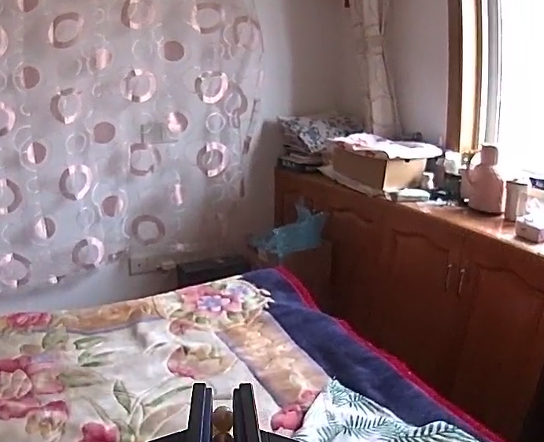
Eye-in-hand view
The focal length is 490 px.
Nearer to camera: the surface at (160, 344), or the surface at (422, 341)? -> surface at (160, 344)
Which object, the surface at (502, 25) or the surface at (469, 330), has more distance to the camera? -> surface at (502, 25)
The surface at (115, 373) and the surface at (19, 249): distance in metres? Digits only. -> 1.07
